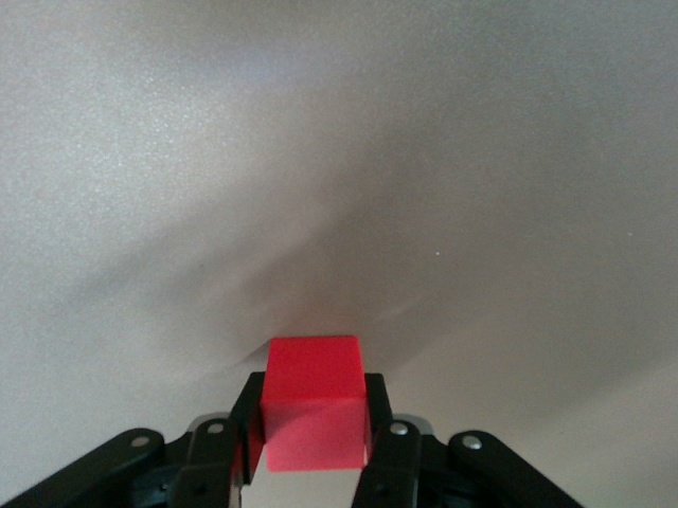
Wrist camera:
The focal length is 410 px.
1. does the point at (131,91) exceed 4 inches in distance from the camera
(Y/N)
Y
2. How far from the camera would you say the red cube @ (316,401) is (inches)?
approximately 5.5 inches
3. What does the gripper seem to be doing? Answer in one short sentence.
It seems to be picking up or holding a red block between its fingers.
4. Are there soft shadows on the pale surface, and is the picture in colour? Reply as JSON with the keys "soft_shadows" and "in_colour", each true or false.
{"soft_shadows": true, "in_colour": true}
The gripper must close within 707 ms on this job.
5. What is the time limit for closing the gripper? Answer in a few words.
707 ms
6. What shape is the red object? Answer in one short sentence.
The red object is shaped like a cube or block.
